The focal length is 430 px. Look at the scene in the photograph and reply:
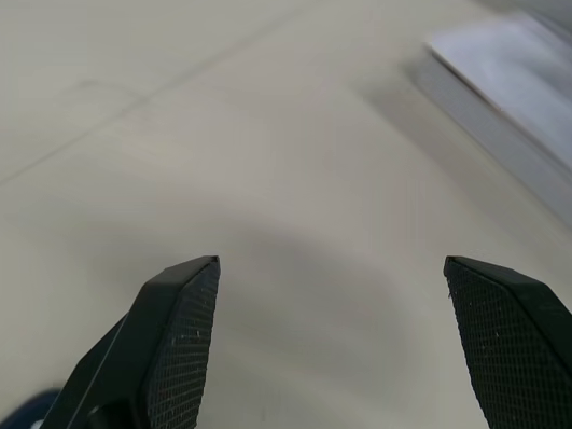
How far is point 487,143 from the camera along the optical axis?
0.213 m

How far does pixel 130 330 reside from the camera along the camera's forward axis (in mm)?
66

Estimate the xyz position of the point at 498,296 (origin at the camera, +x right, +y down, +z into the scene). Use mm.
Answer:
(39, 15, 76)

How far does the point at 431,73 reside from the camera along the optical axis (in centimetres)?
24.2

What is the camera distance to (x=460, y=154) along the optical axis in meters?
0.210

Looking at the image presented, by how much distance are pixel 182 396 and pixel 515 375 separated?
0.185 feet

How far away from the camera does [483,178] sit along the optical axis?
0.664ft

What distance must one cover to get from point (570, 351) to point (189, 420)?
0.207 ft

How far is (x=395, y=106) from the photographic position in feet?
0.745

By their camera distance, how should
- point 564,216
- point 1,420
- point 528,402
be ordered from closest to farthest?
1. point 528,402
2. point 1,420
3. point 564,216

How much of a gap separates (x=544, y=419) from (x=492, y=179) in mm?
161

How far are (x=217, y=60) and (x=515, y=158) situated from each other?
0.544 ft

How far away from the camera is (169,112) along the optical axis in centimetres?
21.3

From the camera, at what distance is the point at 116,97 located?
217 mm

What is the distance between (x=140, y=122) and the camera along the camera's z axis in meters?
0.209

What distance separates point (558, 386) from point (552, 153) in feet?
0.618

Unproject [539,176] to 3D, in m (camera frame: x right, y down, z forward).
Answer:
(0.124, -0.019, 0.203)

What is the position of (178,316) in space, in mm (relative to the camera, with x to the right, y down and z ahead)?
(-18, 17, 70)

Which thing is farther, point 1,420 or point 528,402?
point 1,420

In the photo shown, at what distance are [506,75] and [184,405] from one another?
0.830 feet

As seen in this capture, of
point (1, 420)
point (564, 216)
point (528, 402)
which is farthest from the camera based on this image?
point (564, 216)

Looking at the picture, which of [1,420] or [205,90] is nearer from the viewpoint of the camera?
[1,420]

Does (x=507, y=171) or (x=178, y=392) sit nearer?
(x=178, y=392)
